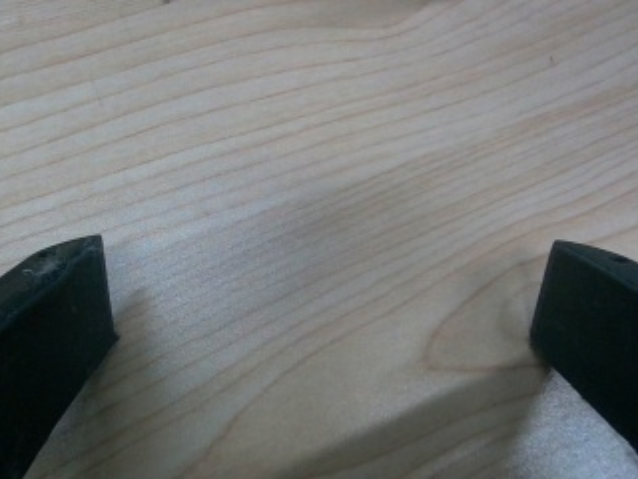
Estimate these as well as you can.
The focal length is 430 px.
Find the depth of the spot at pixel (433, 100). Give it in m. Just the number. 0.128
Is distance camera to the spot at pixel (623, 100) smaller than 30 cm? yes
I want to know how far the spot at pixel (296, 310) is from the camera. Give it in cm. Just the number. 9.8
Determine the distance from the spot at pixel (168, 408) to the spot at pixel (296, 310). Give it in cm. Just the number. 3.4
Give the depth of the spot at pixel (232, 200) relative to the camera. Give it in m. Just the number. 0.109
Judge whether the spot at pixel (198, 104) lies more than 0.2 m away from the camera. no
